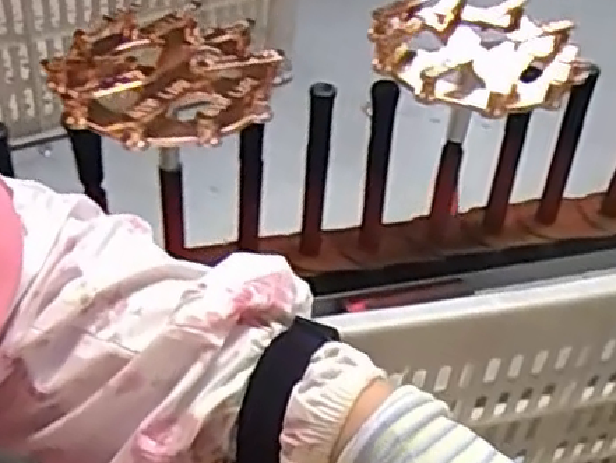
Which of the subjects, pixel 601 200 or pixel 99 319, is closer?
pixel 99 319

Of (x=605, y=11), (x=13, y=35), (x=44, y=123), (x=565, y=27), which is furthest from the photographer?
(x=605, y=11)

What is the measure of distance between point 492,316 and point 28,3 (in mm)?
446

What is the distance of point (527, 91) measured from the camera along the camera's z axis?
0.545 meters

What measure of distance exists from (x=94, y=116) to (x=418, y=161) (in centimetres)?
46.0

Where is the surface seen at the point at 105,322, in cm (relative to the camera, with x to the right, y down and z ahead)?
(-8.9, 4.0, 37.4)

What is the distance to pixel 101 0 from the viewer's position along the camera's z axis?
2.401 feet

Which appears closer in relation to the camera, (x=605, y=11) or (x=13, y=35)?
(x=13, y=35)

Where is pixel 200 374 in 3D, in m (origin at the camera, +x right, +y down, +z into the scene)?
(-0.045, 0.060, 0.360)

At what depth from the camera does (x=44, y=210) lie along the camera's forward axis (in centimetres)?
41.4

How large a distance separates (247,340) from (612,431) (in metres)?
0.377

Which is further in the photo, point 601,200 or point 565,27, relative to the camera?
point 601,200

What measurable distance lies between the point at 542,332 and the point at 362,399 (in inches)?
8.59

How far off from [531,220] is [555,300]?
19.6 cm

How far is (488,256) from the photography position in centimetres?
68.5

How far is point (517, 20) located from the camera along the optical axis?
0.611 m

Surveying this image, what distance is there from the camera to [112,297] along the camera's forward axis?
0.379 metres

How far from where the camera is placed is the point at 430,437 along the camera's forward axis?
0.336 m

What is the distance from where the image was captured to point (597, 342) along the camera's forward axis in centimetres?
54.2

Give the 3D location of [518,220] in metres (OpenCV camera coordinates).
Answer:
(0.171, -0.009, 0.709)

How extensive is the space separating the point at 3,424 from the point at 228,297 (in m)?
0.130

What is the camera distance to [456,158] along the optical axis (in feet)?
2.106

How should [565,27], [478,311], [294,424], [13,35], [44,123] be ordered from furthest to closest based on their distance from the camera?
1. [44,123]
2. [13,35]
3. [565,27]
4. [478,311]
5. [294,424]
